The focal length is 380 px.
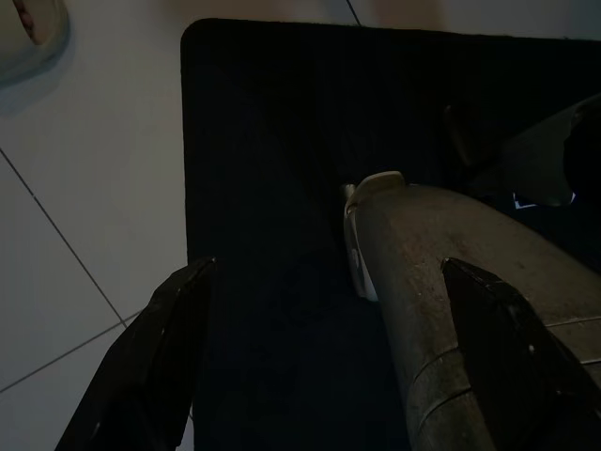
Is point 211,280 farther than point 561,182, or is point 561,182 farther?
point 561,182

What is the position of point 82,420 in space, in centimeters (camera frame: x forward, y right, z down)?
(6.0, -3.6, 3.1)

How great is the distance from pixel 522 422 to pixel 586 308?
0.198 ft

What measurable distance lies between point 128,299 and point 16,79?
37.7cm

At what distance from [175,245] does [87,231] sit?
0.142m

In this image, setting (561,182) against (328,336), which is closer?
(561,182)

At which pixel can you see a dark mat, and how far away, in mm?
[273,141], 596 mm

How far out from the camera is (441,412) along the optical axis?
10.3 centimetres

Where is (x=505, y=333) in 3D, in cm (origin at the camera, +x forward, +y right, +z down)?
(7.7, 4.1, 2.2)

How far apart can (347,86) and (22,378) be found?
0.707 meters

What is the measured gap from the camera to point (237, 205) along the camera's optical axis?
1.946 feet

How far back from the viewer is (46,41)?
1.836ft

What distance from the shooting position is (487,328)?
84 millimetres

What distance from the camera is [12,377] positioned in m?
0.600

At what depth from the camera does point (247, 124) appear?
59.2 centimetres

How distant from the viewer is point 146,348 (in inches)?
2.78

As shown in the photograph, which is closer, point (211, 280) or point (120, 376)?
point (120, 376)

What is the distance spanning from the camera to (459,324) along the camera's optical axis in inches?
4.05
